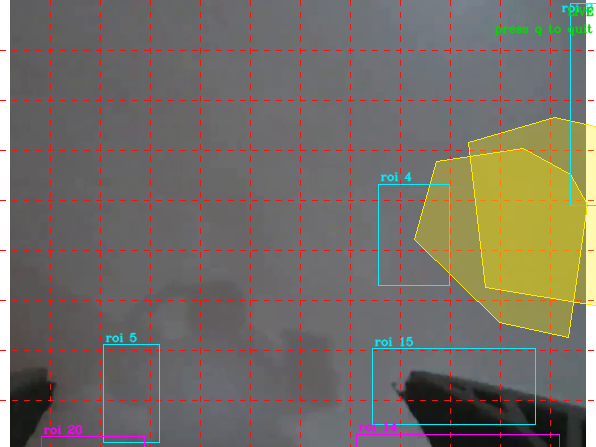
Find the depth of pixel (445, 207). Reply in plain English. Roughly 325 mm from the viewpoint.
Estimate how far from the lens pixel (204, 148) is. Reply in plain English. Approximately 335 mm.
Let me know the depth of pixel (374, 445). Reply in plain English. 369 mm or so.
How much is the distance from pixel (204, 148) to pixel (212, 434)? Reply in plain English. Close to 205 mm.
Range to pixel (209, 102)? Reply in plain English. Its depth is about 328 mm.
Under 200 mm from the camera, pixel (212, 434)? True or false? False.
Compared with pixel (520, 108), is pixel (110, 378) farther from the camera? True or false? True.
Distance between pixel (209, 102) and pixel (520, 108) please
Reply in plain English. They're about 178 mm apart.
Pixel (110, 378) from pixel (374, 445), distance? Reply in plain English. Roughly 193 mm in a straight line.
